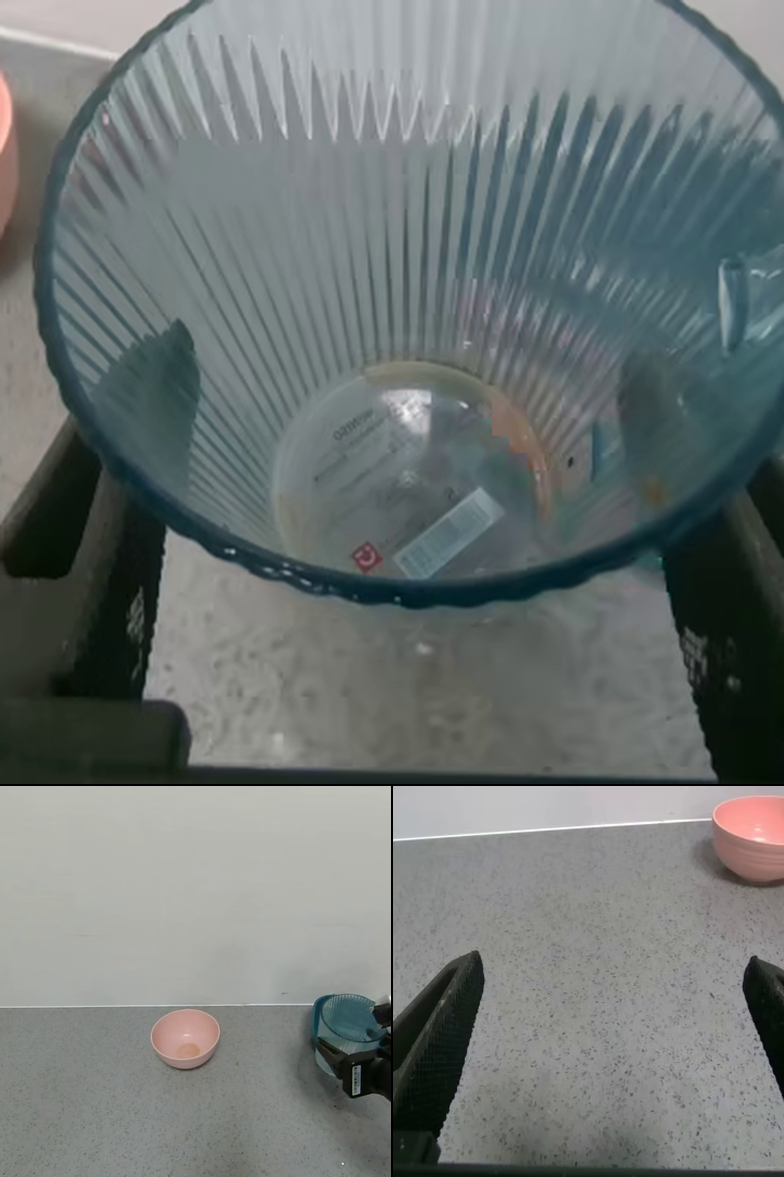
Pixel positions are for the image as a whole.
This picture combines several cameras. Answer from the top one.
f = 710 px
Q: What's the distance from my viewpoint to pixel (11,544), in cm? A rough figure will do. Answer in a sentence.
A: The distance from the camera to pixel (11,544) comes out to 8 centimeters.
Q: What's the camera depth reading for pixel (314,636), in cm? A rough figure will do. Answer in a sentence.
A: From the viewpoint of this photo, pixel (314,636) is 28 centimeters away.
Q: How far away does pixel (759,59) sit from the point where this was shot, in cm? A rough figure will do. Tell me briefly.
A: The z-distance from the camera to pixel (759,59) is 38 centimeters.
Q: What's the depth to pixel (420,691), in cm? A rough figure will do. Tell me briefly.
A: Measured from the camera, pixel (420,691) is 27 centimeters away.
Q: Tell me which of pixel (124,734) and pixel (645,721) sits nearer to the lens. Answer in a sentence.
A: Between pixel (124,734) and pixel (645,721), the one more in the foreground is pixel (124,734).
